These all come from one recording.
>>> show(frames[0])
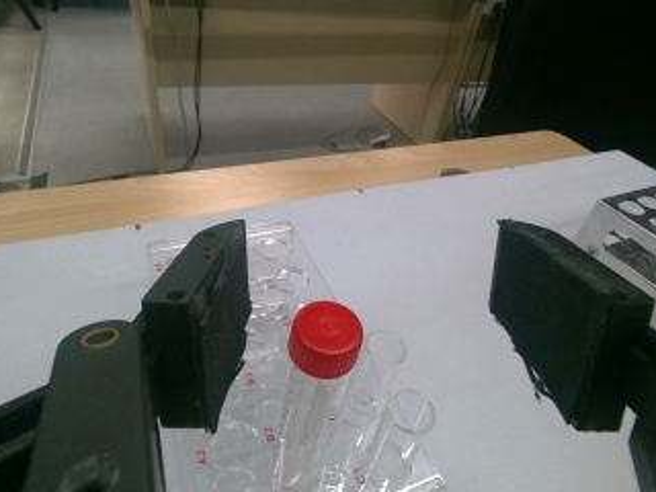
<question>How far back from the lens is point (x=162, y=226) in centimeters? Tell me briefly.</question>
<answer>Maybe 34.7 cm.</answer>
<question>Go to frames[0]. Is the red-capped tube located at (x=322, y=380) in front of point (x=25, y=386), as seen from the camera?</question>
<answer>yep</answer>
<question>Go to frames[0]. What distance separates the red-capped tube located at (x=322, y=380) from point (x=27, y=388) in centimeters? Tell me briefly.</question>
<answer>Around 19.2 cm, point to point.</answer>
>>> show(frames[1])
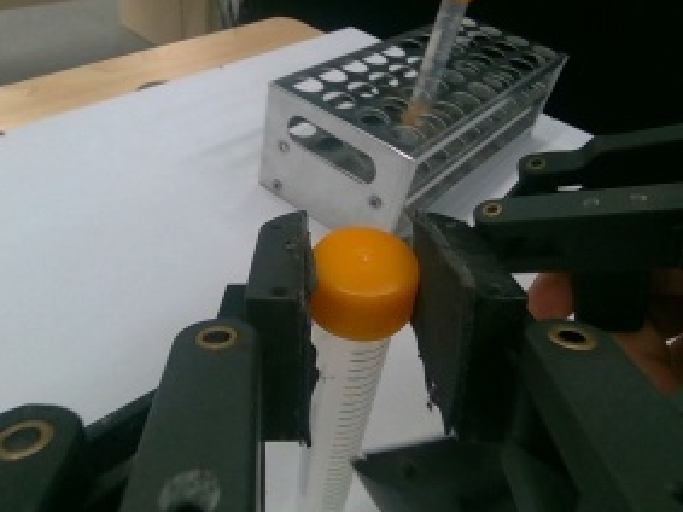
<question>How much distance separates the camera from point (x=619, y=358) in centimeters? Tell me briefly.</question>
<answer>Looks like 6.9 cm.</answer>
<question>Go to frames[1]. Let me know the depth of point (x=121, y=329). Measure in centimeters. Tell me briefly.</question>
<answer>Depth: 24.8 cm.</answer>
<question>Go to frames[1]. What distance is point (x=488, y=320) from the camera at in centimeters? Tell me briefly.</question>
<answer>About 7.9 cm.</answer>
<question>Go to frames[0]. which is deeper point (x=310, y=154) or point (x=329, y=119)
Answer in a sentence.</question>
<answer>Point (x=329, y=119) is deeper.</answer>
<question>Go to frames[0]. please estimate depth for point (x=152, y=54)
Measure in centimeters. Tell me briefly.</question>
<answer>About 132.2 cm from the camera.</answer>
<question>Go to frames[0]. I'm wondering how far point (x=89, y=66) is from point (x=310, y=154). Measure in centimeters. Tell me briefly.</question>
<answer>Looks like 137.4 cm.</answer>
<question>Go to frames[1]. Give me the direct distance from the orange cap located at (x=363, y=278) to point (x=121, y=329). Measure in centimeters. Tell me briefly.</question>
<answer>Around 19.0 cm, point to point.</answer>
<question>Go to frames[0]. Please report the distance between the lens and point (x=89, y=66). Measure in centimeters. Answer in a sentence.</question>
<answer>The depth is 230.9 cm.</answer>
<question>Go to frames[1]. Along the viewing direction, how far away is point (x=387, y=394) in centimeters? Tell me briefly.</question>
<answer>Roughly 25.1 cm.</answer>
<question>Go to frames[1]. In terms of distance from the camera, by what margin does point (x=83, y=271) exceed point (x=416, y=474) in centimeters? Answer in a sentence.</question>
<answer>It's 16.1 cm deeper.</answer>
